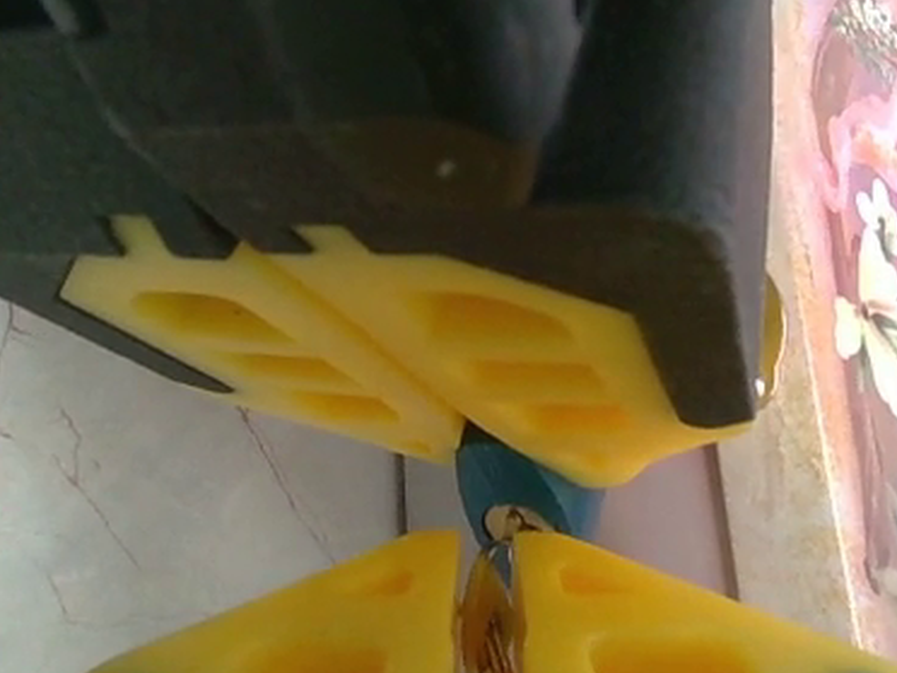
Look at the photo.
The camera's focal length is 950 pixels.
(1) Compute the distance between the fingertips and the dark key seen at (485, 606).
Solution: 0.1 inches.
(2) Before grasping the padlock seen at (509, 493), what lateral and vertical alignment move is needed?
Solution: 0.1 inches right, 0.3 inches up.
